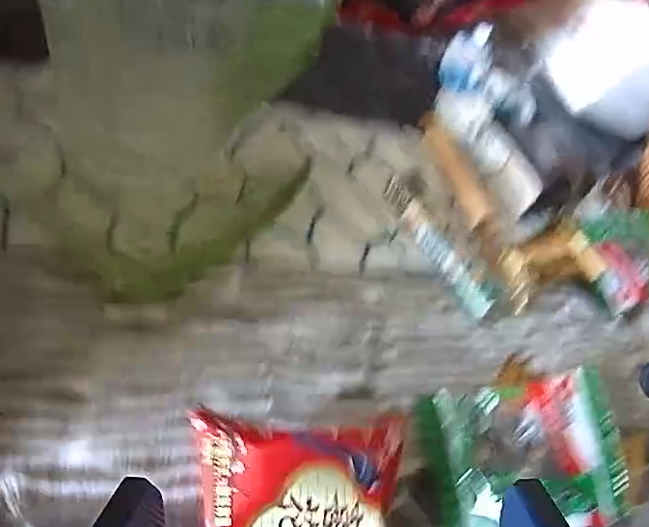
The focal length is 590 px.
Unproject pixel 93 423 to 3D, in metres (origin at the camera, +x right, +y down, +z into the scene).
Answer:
(-0.073, 0.049, 0.174)

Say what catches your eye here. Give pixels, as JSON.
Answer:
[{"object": "translucent green plastic bag", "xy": [182, 102]}]

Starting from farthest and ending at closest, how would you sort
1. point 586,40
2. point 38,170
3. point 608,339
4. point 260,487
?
point 586,40 > point 608,339 > point 38,170 > point 260,487

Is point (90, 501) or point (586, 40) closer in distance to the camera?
point (90, 501)

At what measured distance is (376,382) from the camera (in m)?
0.234

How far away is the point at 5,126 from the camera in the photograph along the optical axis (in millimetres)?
217

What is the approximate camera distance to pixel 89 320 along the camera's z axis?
0.193m

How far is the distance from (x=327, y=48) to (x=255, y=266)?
17.6 cm

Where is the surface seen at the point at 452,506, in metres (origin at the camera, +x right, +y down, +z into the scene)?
(0.047, 0.087, 0.200)

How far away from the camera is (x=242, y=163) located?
0.263 m

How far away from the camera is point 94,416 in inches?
6.90

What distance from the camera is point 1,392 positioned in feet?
0.538

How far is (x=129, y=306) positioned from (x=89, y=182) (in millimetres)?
56

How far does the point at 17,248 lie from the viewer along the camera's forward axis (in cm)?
19.3

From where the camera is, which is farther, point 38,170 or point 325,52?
point 325,52

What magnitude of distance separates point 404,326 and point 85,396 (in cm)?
13.7

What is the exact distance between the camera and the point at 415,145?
13.04 inches

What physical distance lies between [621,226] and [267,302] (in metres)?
0.250
